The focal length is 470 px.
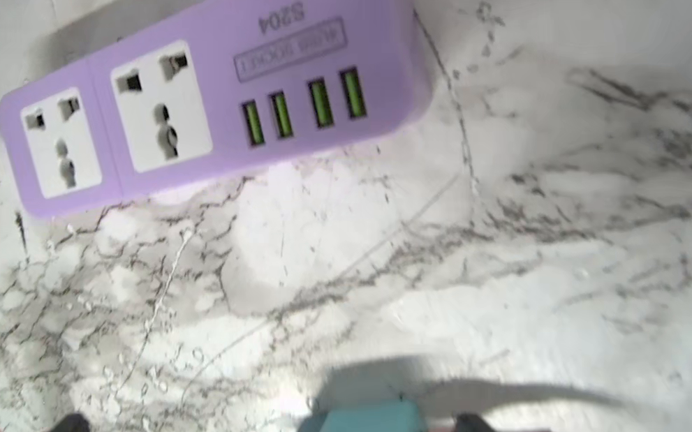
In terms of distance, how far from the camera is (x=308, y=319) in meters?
0.184

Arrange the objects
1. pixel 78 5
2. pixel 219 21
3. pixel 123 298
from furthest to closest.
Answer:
pixel 123 298, pixel 78 5, pixel 219 21

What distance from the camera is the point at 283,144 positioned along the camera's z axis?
13.7 cm

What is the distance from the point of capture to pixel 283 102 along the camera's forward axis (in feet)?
0.437

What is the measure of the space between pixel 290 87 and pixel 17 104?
114 mm

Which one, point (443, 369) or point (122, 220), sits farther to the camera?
point (122, 220)

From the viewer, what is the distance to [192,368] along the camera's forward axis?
209 mm

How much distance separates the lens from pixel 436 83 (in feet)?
0.494

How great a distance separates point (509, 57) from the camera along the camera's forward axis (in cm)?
14.3

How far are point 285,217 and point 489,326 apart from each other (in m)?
0.077

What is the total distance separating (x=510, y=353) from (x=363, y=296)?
0.163 feet

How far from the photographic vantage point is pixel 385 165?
0.160m

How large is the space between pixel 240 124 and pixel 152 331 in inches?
4.74

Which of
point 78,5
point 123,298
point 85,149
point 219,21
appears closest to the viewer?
point 219,21

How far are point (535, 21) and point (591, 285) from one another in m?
0.074

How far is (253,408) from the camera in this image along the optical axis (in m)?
0.203

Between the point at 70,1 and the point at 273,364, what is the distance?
169 mm

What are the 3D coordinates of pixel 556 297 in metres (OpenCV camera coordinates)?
(0.062, 0.022, 0.157)

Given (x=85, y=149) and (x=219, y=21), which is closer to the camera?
(x=219, y=21)

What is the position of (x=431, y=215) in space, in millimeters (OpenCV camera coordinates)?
(27, -1, 160)

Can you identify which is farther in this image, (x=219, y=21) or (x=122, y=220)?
(x=122, y=220)

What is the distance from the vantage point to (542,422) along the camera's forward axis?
0.169 m

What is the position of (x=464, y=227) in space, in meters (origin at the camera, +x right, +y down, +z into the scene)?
(0.036, 0.003, 0.158)
